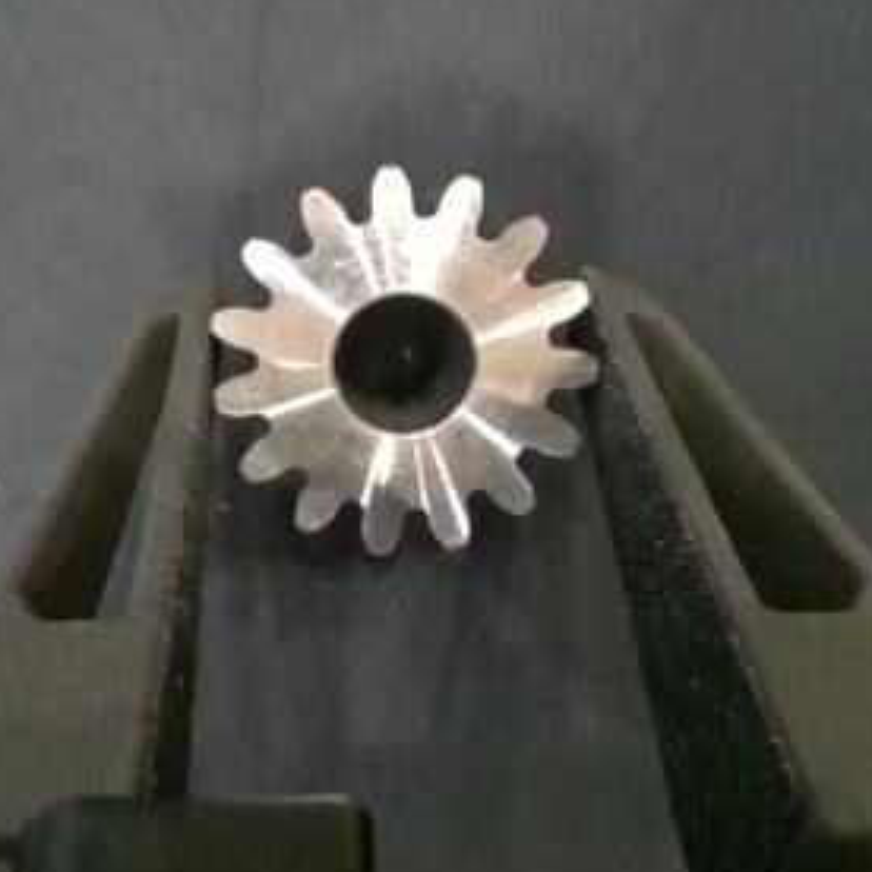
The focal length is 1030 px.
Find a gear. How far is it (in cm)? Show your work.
Pixel: (399, 383)
Endpoints: (380, 172), (421, 511)
Span in the image = √((421 − 380)² + (511 − 172)²) = 341 px
Actual span ≈ 3.8 cm
Depth = focal length × actual span / span in the image = 1030 × 3.8 / 341 = 11.5 cm
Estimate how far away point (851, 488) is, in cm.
14.0
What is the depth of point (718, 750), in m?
0.077
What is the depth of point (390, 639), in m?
0.149
